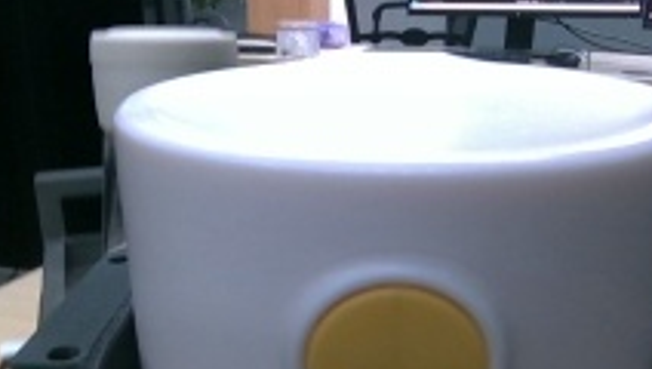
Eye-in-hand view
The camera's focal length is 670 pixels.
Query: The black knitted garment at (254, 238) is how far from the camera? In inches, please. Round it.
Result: I can't tell, because I don't see any black knitted garment.
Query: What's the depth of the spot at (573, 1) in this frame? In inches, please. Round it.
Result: around 72 in
